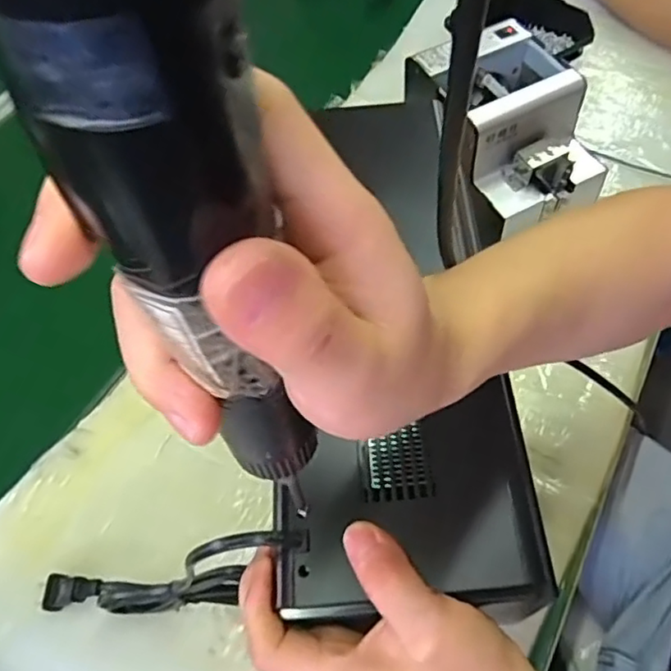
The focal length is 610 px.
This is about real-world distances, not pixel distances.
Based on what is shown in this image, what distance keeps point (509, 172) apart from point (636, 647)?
43.8 centimetres

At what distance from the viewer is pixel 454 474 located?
389mm

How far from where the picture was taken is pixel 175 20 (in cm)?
9.2

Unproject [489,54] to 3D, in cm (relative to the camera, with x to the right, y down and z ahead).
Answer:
(15.6, -28.3, 58.4)

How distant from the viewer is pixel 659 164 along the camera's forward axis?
2.143ft

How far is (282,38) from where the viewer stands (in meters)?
0.871

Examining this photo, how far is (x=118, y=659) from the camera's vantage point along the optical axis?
0.465 metres

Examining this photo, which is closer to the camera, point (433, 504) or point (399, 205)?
point (433, 504)

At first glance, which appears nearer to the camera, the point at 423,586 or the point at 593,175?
the point at 423,586

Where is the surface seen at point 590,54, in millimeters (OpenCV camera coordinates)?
(331, -364, 743)

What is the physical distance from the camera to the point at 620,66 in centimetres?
73.5

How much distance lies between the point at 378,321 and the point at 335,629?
0.656ft

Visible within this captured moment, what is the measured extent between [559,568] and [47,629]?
0.385m

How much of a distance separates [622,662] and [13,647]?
48.6cm

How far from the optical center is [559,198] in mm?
561

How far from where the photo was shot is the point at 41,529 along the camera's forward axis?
0.516 meters

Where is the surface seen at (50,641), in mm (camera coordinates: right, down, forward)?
(-206, 222, 473)

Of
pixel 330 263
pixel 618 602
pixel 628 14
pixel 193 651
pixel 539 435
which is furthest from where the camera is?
pixel 628 14

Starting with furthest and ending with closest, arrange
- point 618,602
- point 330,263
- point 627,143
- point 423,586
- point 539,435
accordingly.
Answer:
point 627,143, point 618,602, point 539,435, point 423,586, point 330,263

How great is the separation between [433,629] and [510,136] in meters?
0.432

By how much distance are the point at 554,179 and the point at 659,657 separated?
424mm

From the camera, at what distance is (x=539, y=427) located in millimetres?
516

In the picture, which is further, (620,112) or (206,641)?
(620,112)
